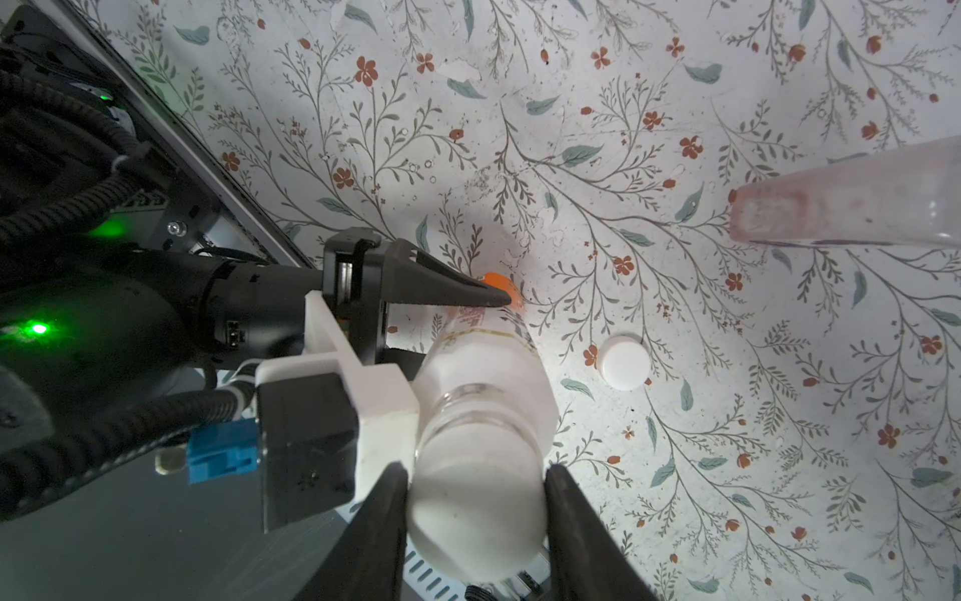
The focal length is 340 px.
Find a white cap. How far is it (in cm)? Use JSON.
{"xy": [622, 355], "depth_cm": 26.6}
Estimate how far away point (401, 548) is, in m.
0.081
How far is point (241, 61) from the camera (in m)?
0.263
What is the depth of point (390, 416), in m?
0.104
